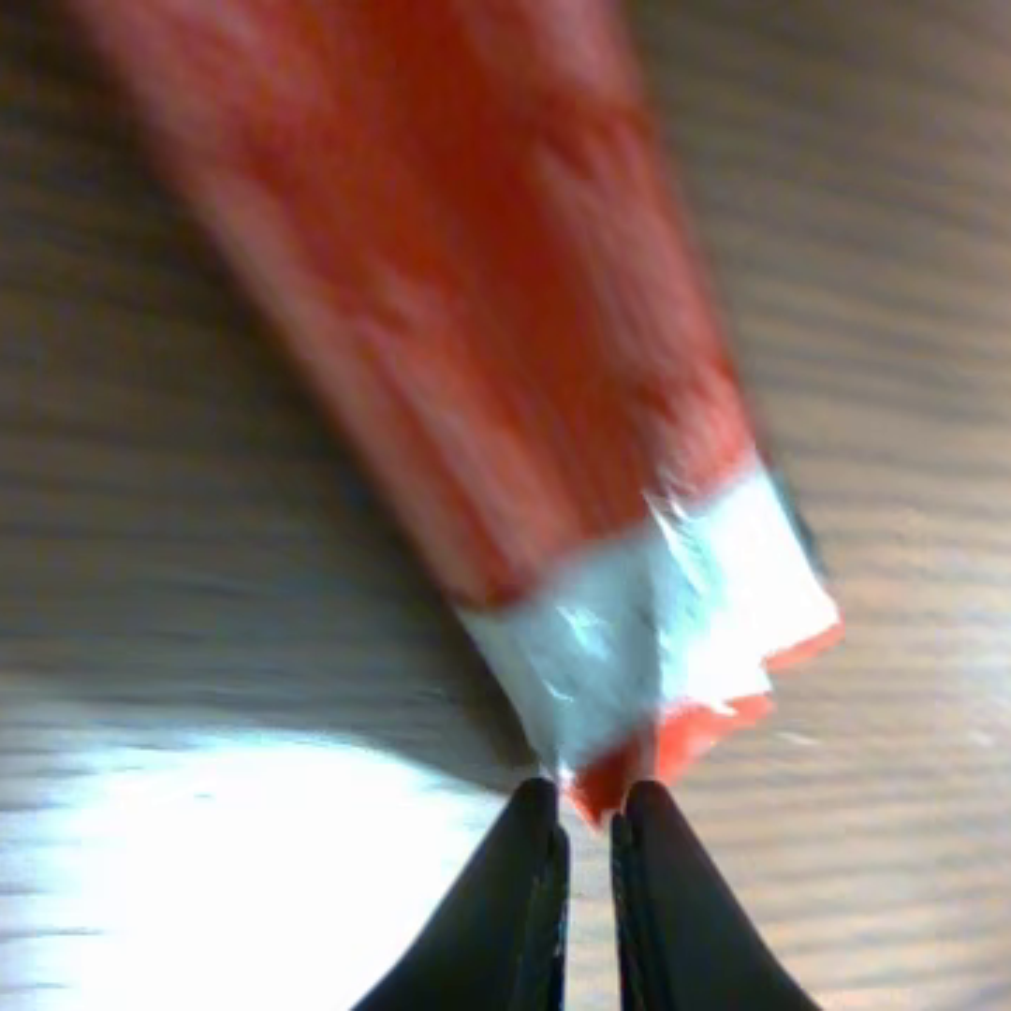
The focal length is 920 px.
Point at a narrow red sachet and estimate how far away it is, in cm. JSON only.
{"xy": [402, 141], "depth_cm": 6.1}
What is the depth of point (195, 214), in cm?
6.1
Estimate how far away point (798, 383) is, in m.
0.085
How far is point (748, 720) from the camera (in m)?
0.103
